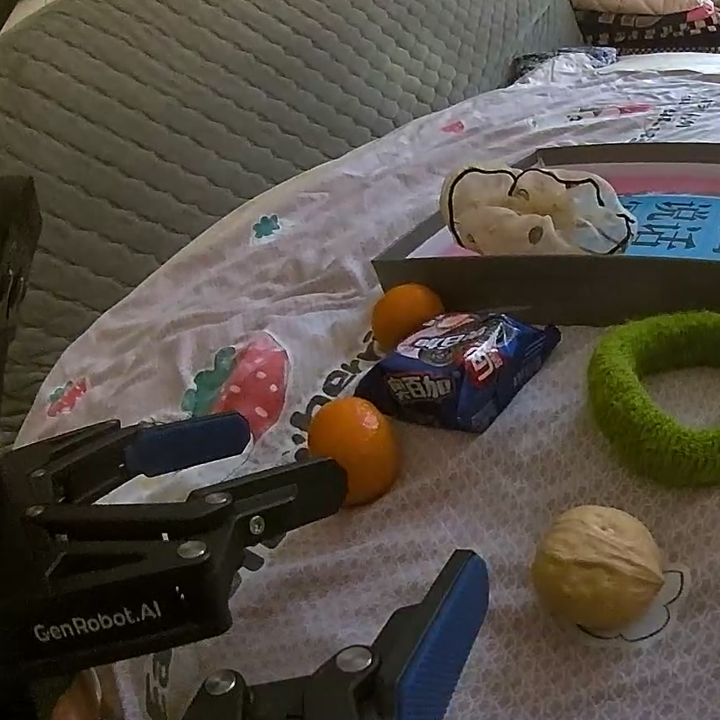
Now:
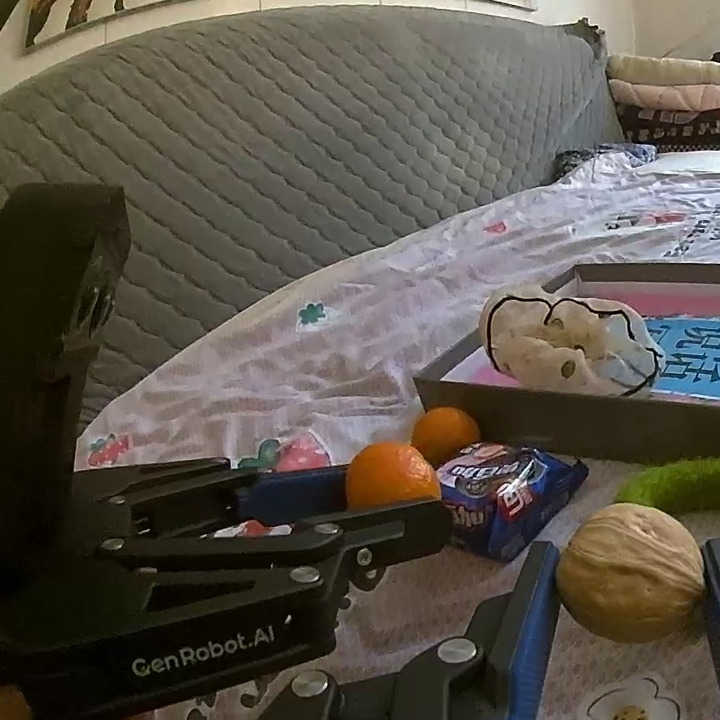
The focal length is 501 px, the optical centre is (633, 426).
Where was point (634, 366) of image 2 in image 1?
[605, 234]
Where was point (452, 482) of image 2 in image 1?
[415, 354]
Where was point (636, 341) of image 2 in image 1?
[606, 208]
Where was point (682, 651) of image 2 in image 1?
[678, 515]
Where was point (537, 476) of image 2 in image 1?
[506, 340]
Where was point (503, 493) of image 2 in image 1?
[471, 356]
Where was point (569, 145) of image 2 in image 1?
[527, 50]
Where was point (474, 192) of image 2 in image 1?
[429, 100]
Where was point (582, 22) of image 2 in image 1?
out of view
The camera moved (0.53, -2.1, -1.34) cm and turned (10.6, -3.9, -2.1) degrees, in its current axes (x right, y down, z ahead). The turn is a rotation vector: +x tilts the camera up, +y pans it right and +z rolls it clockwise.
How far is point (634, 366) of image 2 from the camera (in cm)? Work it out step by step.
Match in image 1: (605, 234)
Lens distortion: too large to triangulate
Depth by eye: about 28.2 cm
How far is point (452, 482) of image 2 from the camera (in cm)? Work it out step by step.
Match in image 1: (415, 354)
Lens distortion: too large to triangulate
Depth by eye: about 20.5 cm
